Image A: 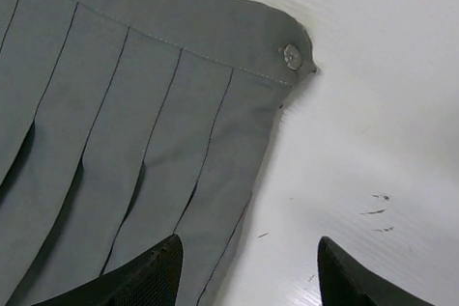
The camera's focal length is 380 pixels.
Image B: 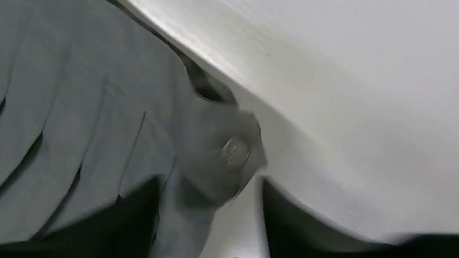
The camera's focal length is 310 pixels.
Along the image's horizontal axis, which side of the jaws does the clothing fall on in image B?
Left
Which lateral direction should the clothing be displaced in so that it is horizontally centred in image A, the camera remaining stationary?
Right
